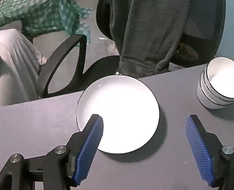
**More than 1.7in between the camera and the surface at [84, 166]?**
yes

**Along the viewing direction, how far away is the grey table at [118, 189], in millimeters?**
approx. 314mm

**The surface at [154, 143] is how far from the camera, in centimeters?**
approx. 35cm

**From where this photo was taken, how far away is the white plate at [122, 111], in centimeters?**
approx. 37cm

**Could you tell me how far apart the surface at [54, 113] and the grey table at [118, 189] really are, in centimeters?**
approx. 23cm

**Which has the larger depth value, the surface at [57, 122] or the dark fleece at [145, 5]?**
the dark fleece at [145, 5]

